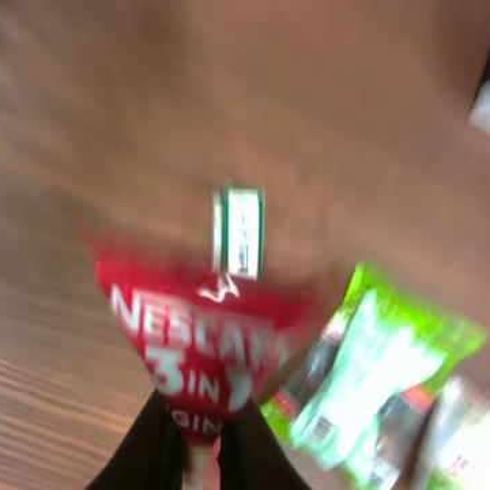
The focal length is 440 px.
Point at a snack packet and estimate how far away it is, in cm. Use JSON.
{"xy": [349, 407], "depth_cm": 32.3}
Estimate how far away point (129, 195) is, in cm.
33.4
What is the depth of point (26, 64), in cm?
31.1
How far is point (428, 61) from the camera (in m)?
0.402
